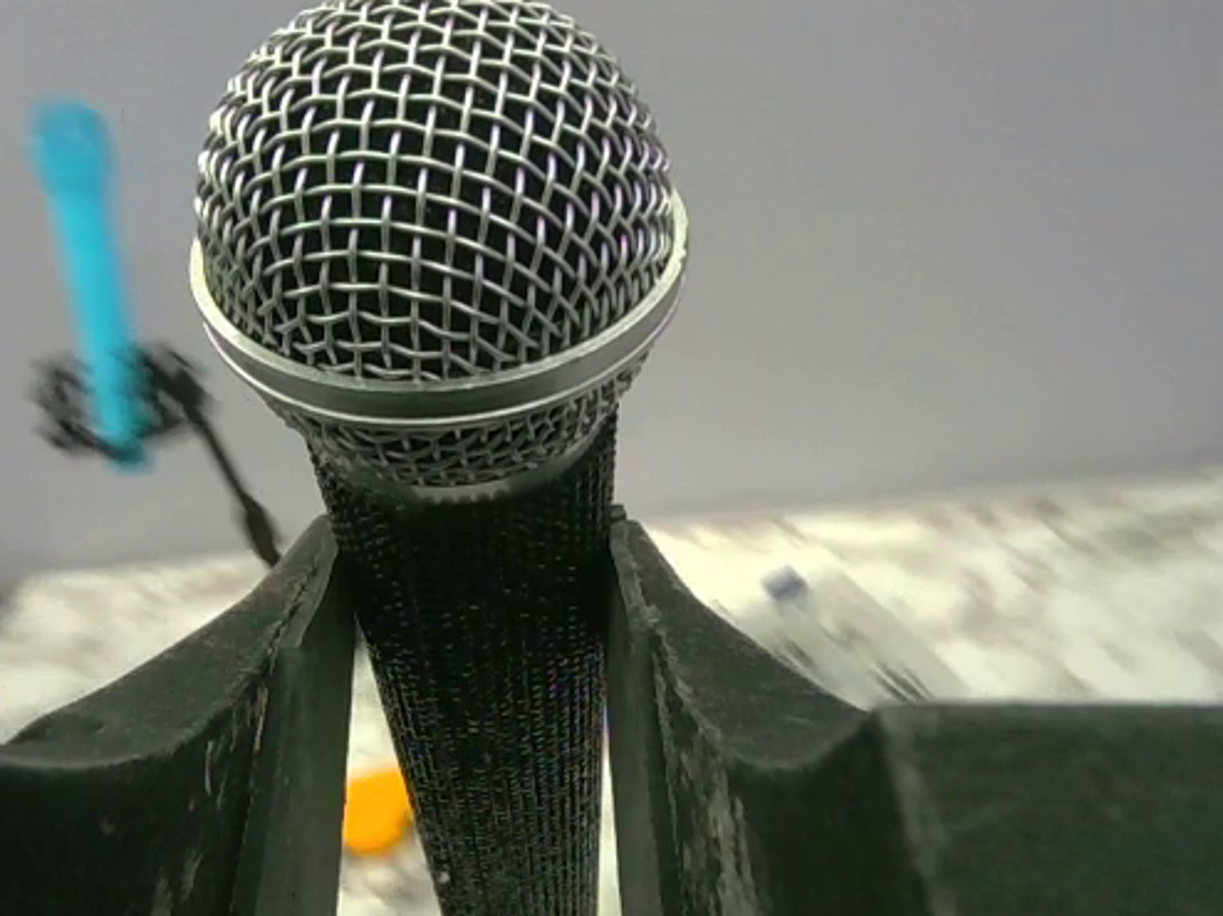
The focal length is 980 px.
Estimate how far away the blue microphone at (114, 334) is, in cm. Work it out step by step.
Physical size ≈ 22.9 cm
Edge pixels: (59, 102), (145, 460)
Size in pixels = sqrt((145 - 59)^2 + (460 - 102)^2) = 368 px
Depth = focal length * physical size / size in pixels = 980 * 22.9 / 368 = 61.0 cm
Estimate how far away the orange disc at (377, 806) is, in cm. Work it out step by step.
Physical size ≈ 5.2 cm
Edge pixels: (377, 773), (377, 852)
Size in pixels = 852 - 773 = 79 px
Depth = focal length * physical size / size in pixels = 980 * 5.2 / 79 = 64.5 cm
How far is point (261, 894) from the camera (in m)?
0.083
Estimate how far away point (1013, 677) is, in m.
0.641
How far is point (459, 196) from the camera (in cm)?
8.3
